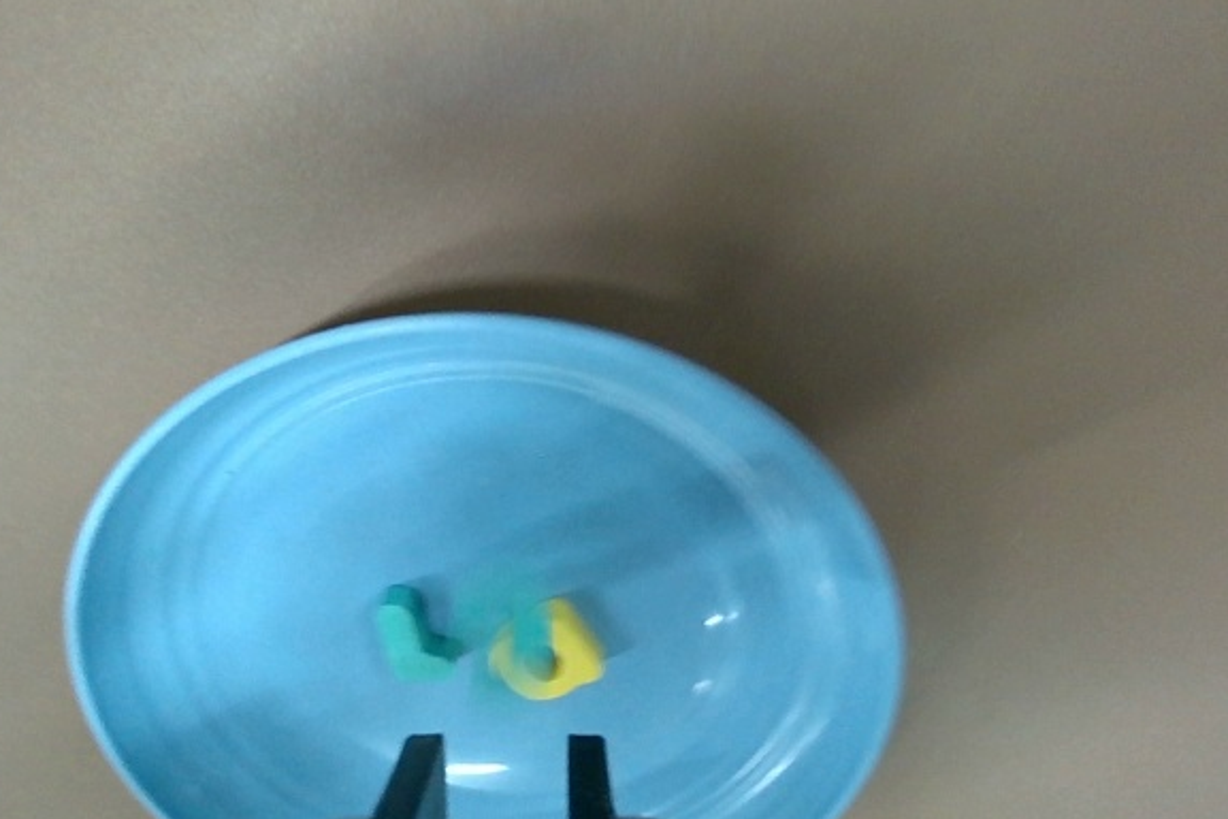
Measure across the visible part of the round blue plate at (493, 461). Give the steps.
Actual span ≈ 18.8 cm
Edges: (108, 483), (871, 767)
Span in the image = √((871 - 108)² + (767 - 483)²) = 814 px
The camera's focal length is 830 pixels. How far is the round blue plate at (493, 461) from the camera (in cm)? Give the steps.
Depth = focal length × actual span / span in the image = 830 × 18.8 / 814 = 19.2 cm
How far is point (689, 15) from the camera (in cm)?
15.2
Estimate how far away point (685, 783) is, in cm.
23.4
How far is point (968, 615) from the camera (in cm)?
21.7
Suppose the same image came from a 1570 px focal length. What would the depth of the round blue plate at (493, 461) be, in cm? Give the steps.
Depth = focal length × actual span / span in the image = 1570 × 18.8 / 814 = 36.3 cm
